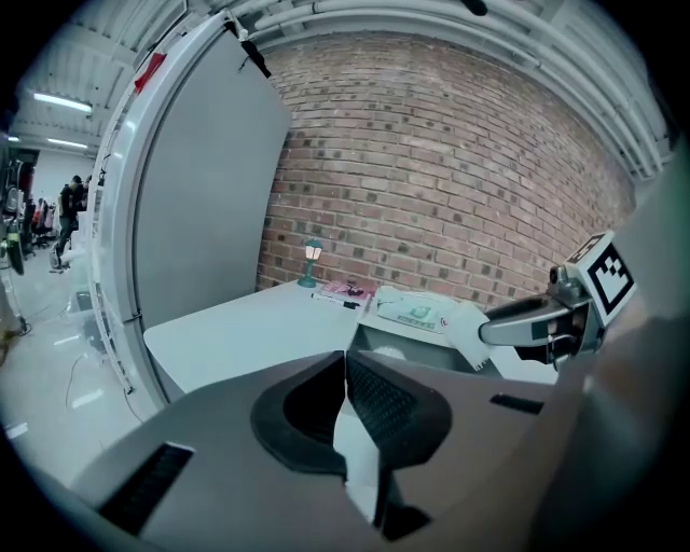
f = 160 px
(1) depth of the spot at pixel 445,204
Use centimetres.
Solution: Around 56.8 centimetres
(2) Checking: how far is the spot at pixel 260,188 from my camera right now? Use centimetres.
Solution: Around 56.1 centimetres
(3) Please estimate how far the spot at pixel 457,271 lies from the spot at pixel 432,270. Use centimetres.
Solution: Around 11.0 centimetres
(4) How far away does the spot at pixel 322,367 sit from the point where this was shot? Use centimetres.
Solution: Around 8.4 centimetres
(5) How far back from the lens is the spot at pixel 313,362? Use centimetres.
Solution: Around 8.8 centimetres
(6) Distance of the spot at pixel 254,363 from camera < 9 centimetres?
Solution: No
